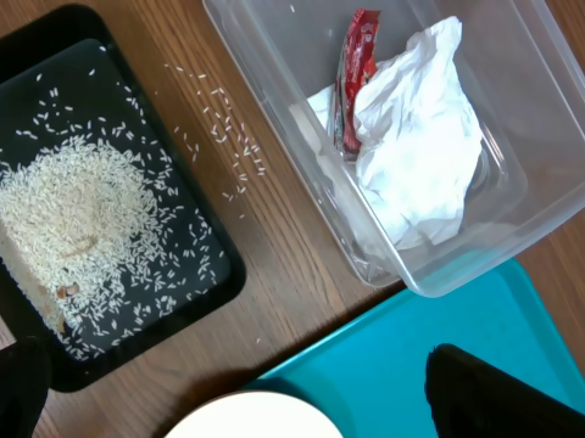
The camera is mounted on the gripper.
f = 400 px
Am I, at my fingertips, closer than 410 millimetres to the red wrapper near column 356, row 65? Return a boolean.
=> true
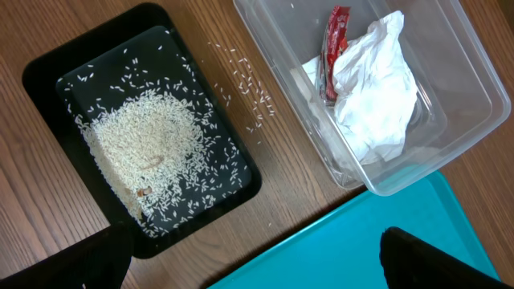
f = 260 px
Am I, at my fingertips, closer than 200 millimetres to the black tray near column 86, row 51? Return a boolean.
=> false
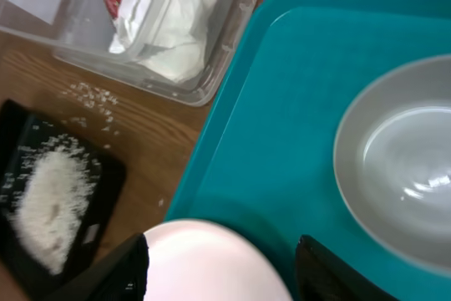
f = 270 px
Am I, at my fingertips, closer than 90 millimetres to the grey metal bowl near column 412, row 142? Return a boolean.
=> false
